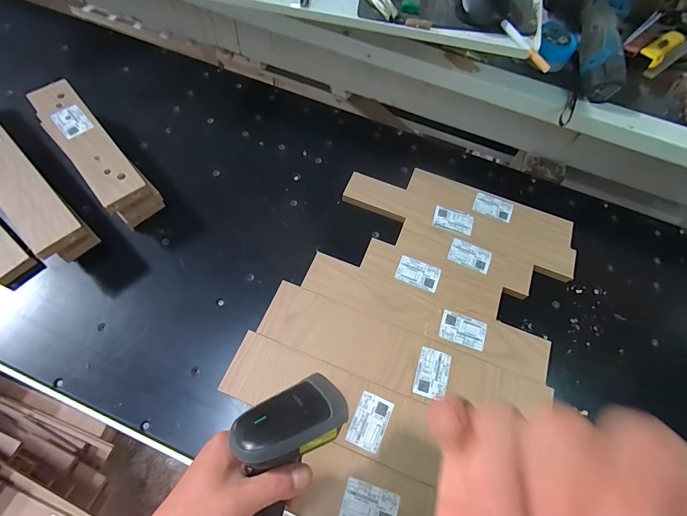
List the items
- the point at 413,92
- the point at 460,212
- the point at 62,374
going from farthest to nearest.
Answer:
1. the point at 413,92
2. the point at 460,212
3. the point at 62,374

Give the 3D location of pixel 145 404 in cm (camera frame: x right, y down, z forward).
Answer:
(-24.5, 18.2, 45.5)

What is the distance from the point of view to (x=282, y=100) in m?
0.692

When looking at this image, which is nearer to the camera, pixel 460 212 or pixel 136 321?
pixel 136 321

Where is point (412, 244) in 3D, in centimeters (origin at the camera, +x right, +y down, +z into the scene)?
(10.4, -2.0, 55.2)

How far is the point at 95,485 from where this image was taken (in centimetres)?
100.7

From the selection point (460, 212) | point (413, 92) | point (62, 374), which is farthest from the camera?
point (413, 92)

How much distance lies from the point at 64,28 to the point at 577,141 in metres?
1.134

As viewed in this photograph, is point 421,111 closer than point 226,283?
No

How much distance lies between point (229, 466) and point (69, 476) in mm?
1017

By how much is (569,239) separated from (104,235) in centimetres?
70.0

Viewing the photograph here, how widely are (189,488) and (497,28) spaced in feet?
1.879

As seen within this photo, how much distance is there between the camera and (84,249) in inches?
20.16

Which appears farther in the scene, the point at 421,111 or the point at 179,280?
the point at 421,111

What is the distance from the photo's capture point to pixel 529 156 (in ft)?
3.074

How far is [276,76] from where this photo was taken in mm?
1070

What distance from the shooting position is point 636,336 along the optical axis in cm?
53.0

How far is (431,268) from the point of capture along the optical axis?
0.534 metres

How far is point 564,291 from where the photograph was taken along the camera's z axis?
55.1 centimetres

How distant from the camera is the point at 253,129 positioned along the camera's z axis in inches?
25.70

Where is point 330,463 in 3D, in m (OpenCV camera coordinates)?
(-0.015, 0.231, 0.413)

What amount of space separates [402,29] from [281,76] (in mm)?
727

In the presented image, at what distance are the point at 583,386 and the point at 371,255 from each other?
0.335 metres
